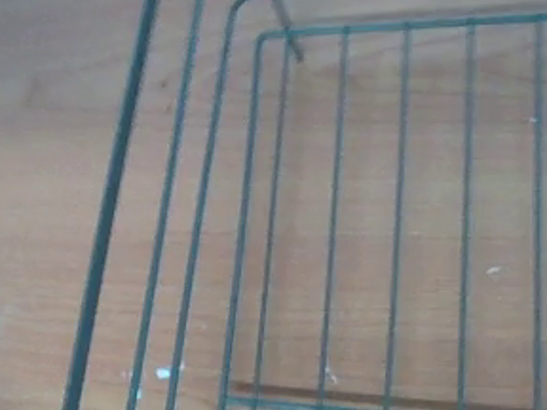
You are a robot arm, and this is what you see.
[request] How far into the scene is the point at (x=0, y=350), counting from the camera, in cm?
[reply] 39.5 centimeters or so.
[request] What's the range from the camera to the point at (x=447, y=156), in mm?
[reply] 381 millimeters, roughly.
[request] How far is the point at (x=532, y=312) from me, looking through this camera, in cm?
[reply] Maybe 34.6 centimeters.
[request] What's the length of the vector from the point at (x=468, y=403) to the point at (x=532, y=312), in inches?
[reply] Just about 2.0 inches.
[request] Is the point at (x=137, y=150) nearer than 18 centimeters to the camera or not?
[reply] no
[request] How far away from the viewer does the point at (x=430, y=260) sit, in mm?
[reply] 364 millimeters.
